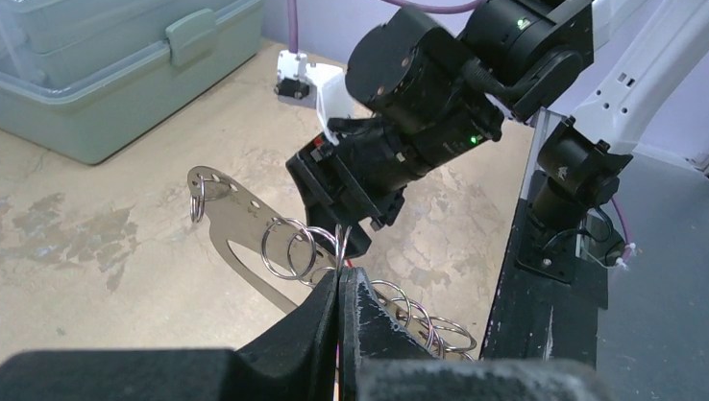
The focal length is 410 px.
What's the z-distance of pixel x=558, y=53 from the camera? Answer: Somewhere near 10.1 inches.
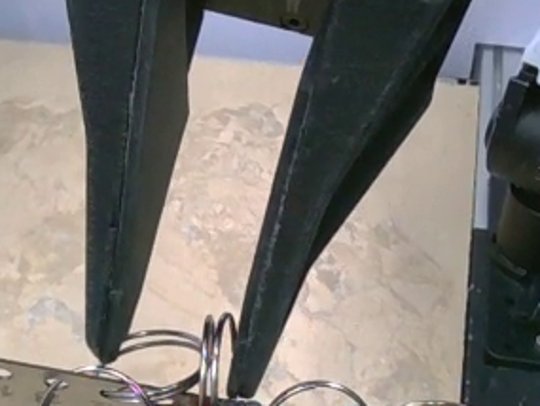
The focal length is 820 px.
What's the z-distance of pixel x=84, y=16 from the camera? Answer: Somewhere near 4.8 inches.
